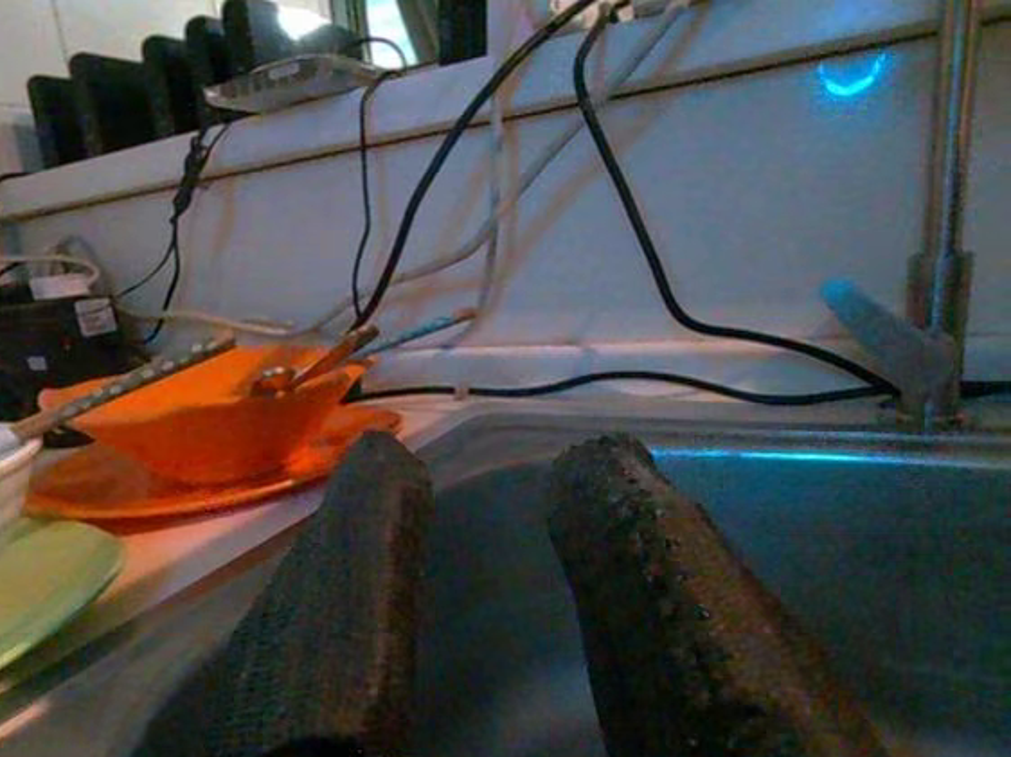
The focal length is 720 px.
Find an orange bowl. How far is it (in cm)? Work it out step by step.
Location: (193, 427)
Edges: (136, 459), (360, 365)
Size in pixels = √((360 - 136)² + (459 - 365)²) = 243 px
Actual size ≈ 13.1 cm
Distance from the camera = focal length × actual size / size in pixels = 720 × 13.1 / 243 = 38.8 cm
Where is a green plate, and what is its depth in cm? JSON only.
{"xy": [58, 565], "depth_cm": 29.9}
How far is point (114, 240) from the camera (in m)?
0.736
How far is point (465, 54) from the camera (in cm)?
53.6
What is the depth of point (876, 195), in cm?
38.5
